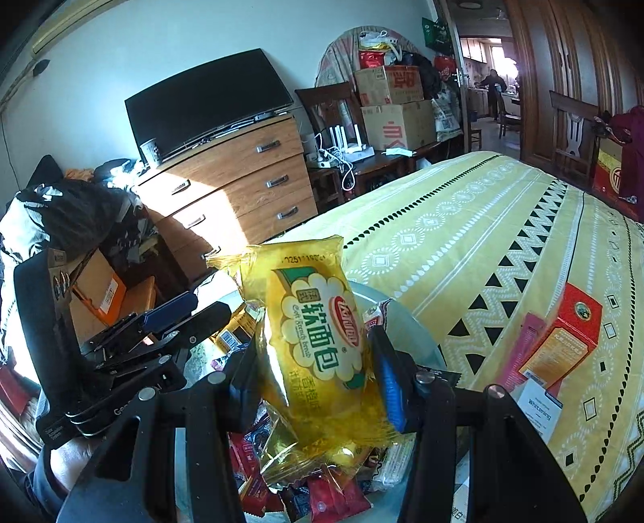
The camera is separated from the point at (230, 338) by 30.7 cm.
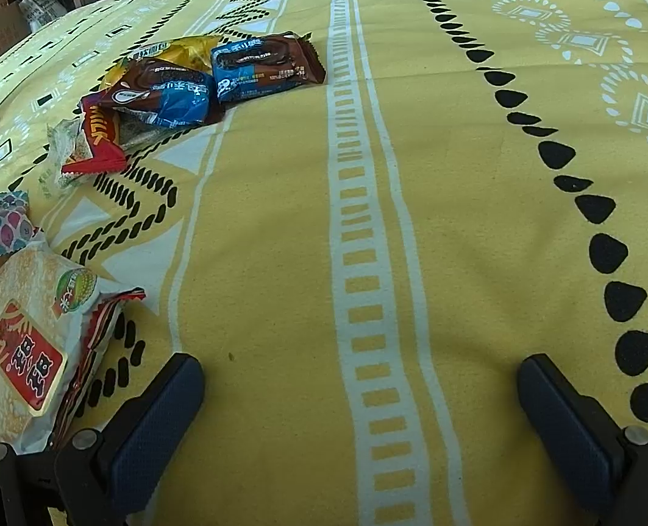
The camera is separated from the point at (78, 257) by 14.0 cm.
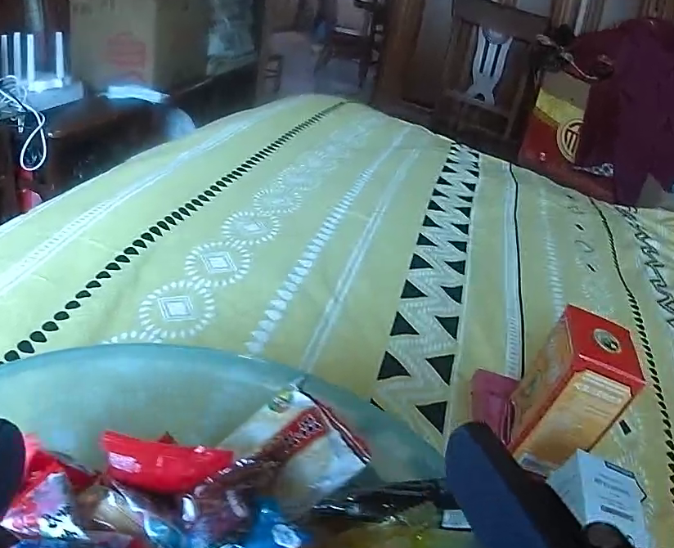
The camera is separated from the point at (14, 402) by 22.2 cm.
